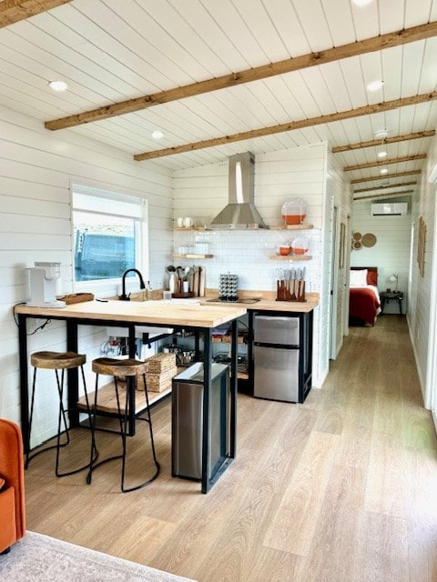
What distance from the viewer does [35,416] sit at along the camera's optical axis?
3.32 metres

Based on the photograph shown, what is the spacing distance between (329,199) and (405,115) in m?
1.22

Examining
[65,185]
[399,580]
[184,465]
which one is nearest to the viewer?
[399,580]

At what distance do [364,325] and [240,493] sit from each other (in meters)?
6.83

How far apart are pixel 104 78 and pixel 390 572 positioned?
3.09 metres

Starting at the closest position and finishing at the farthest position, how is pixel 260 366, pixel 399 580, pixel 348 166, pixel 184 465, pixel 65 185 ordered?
pixel 399 580, pixel 184 465, pixel 65 185, pixel 260 366, pixel 348 166

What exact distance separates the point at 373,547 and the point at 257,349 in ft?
7.68

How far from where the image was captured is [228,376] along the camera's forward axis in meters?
3.15

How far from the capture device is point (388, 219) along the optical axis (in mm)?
10508

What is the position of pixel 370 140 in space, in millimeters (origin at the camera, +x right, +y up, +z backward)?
(1703, 1683, -4824)

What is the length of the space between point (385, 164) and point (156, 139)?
3628 mm

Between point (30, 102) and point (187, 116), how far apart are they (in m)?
1.22

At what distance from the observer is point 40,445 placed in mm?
3361

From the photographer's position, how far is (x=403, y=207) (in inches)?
397

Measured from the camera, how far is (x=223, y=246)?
5.23 metres

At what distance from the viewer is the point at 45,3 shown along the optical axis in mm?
1703

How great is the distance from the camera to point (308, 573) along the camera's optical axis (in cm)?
203

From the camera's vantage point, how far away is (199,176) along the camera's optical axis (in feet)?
17.3

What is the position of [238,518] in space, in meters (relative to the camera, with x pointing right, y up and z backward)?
(0.11, -1.29, -2.45)

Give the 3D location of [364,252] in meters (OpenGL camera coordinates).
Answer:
(3.66, 0.97, -10.82)

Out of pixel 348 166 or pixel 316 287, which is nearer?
pixel 316 287

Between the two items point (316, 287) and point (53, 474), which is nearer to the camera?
point (53, 474)

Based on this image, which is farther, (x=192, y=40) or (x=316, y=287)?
(x=316, y=287)
